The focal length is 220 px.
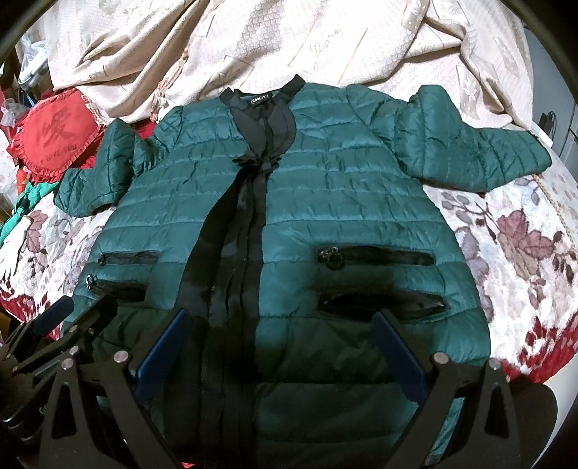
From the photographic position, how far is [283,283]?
17.2cm

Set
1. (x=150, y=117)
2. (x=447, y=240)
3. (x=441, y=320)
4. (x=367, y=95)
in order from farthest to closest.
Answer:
(x=150, y=117)
(x=367, y=95)
(x=447, y=240)
(x=441, y=320)

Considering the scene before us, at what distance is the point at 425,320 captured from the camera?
0.140 m

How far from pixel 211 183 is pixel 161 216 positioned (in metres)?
0.078

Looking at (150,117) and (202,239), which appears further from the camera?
(150,117)

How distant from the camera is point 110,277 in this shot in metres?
0.202

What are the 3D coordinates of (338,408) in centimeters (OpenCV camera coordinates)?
(4.0, 11.0, 11.8)

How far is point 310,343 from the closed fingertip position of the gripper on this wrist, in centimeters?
4.0

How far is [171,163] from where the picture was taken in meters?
0.333

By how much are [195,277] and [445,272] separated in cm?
22.4

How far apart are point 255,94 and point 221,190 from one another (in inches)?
9.82

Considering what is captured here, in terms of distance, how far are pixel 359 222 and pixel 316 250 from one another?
2.05 inches

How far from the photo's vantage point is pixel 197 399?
0.133 m

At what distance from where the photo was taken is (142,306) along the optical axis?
0.560ft

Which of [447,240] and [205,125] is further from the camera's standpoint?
[205,125]

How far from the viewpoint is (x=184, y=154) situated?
0.337m

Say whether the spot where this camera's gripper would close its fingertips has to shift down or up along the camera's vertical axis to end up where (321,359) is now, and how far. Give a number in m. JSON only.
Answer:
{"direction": "down", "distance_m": 0.041}

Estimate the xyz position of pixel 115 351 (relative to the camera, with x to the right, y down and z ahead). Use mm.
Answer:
(-156, 99, 150)

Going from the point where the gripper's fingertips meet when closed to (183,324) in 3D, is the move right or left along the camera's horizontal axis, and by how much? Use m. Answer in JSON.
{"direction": "left", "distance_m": 0.048}

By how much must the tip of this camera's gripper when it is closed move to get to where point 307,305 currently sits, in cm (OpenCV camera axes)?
(1.9, 0.7, 3.1)

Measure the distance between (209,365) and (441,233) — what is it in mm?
244

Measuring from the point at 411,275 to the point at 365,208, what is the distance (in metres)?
0.081

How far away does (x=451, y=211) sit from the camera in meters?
0.235

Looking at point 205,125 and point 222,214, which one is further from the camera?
point 205,125

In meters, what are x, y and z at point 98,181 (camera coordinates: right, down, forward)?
(-0.323, -0.117, 0.287)

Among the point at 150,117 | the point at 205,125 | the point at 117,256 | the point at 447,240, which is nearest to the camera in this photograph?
the point at 447,240

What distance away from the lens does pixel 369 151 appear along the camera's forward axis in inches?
10.69
